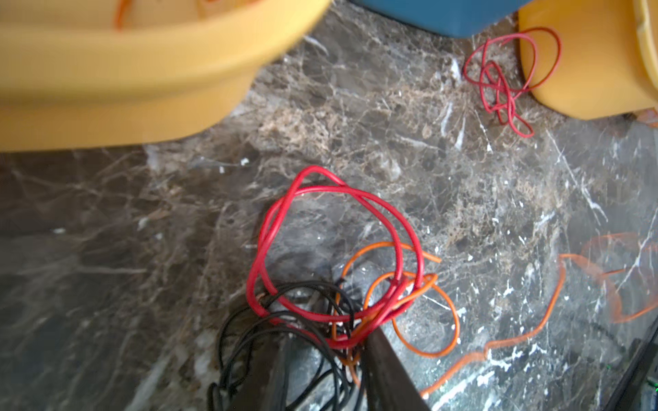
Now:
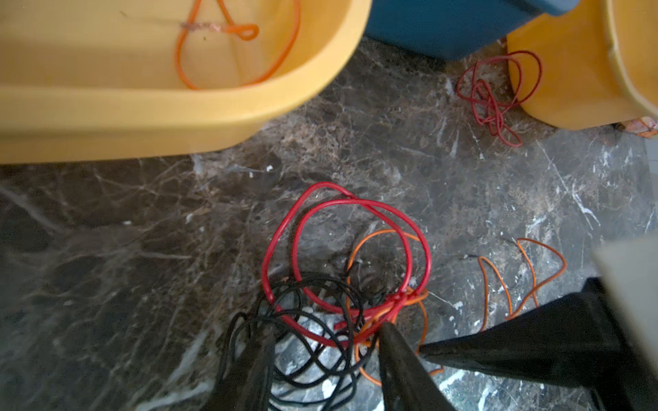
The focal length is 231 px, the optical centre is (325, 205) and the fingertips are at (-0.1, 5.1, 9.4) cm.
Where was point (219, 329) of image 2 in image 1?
[184, 355]
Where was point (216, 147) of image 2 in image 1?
[176, 135]
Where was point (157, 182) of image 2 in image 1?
[99, 179]
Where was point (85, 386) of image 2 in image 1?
out of view
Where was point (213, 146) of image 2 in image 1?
[172, 132]
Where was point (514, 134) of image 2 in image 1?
[524, 123]
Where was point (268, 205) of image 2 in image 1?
[244, 205]
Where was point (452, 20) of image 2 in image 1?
out of view
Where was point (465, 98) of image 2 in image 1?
[473, 81]
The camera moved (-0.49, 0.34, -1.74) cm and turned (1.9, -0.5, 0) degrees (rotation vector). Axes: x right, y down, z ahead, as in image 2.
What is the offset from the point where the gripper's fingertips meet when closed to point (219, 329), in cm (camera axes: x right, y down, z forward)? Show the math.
Same point in image 1: (184, 355)
Lens distortion: small
With the camera's turn undone = (184, 355) rotated by (-1.9, 0.5, 0) degrees = (184, 365)
Disparity in y = 365 - 329 = 36 px
Pixels from centre = 365 - 205 = 160 px
Depth = (focal length * move down - pixels from centre * move ahead) / disparity = (231 * 0.34 - 160 * (-1.74)) / 36 = (78.54 - (-278.4)) / 36 = 356.94 / 36 = 9.9 cm
Right of the camera ~ -4.5 cm
Down from the camera ~ 5.0 cm
Offset = (right, down, depth) - fingertips = (-4.5, 5.0, 9.9) - (-0.1, 5.1, 9.4) = (-4.4, -0.1, 0.5) cm
Is that point where the fingertips would close? maybe
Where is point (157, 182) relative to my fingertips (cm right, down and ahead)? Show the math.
Same point in image 1: (99, 179)
Lens distortion: small
With the camera's turn undone = (99, 179) rotated by (-1.9, 0.5, 0) degrees = (104, 187)
Disparity in x = 104 - 157 = -53 px
Pixels from centre = 104 - 325 = -221 px
Depth = (focal length * move right - pixels from centre * move ahead) / disparity = (231 * (-0.49) - (-221) * (-1.74)) / (-53) = (-113.19 - 384.54) / (-53) = -497.73 / (-53) = 9.4 cm
Right of the camera = (x - centre x) * depth / focal length = (157 - 325) * 9.4 / 231 = -6.8 cm
Down from the camera = (y - centre y) * depth / focal length = (182 - 205) * 9.4 / 231 = -0.9 cm
Offset = (right, down, depth) - fingertips = (-6.8, -0.9, 9.4) - (-0.1, 5.1, 9.4) = (-6.7, -6.0, 0.0) cm
Is that point where the fingertips would close? no
